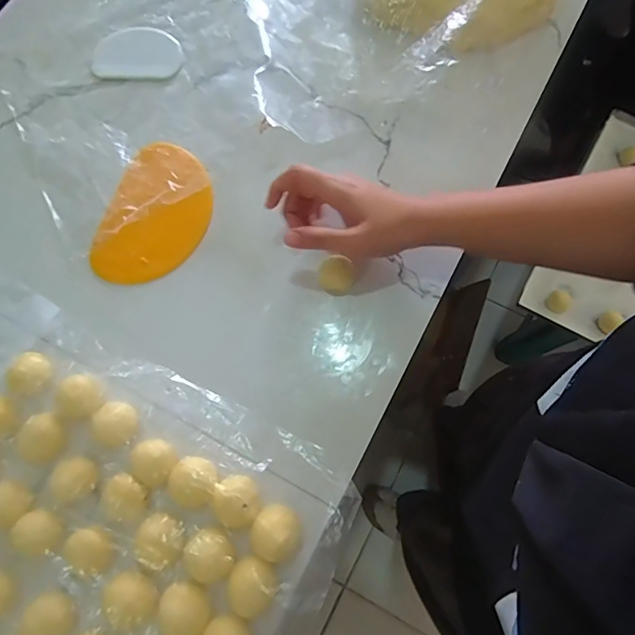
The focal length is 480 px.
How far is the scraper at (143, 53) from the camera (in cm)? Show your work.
Opposite edges: (92, 54), (184, 54)
Real span ≈ 10.2 cm
Apparent span = 184 - 92 = 92 px
Depth = focal length * real span / apparent span = 480 * 10.2 / 92 = 53.2 cm
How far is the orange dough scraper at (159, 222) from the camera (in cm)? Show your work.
Opposite edges: (185, 149), (118, 284)
Real span ≈ 14.8 cm
Apparent span = sqrt((185 - 118)^2 + (284 - 149)^2) = 151 px
Depth = focal length * real span / apparent span = 480 * 14.8 / 151 = 47.0 cm
